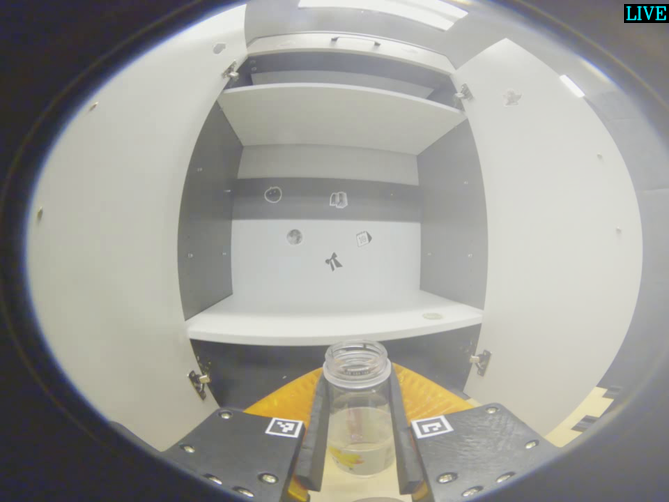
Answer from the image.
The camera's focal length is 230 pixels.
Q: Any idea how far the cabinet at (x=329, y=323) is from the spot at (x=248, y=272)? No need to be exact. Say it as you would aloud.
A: three hundred eleven millimetres
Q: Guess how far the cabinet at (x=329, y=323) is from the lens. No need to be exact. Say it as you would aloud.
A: three hundred seventeen millimetres
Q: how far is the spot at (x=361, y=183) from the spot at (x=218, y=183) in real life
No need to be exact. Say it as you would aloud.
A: three hundred fifty-seven millimetres
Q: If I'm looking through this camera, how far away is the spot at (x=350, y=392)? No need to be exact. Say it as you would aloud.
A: ninety-five millimetres
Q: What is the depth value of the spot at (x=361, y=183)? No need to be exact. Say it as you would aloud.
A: five hundred sixty-seven millimetres
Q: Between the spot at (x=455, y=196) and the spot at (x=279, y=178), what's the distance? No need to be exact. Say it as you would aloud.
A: four hundred twenty-five millimetres
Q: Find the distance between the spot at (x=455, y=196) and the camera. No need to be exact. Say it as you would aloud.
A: four hundred eleven millimetres
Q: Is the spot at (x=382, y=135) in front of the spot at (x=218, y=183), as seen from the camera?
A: no
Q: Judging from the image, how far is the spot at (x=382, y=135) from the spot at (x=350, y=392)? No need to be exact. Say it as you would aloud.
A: five hundred seventy-three millimetres
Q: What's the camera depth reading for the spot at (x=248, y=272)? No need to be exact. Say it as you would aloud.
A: five hundred thirty-six millimetres
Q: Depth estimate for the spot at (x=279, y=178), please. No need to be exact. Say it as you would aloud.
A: five hundred thirty-eight millimetres
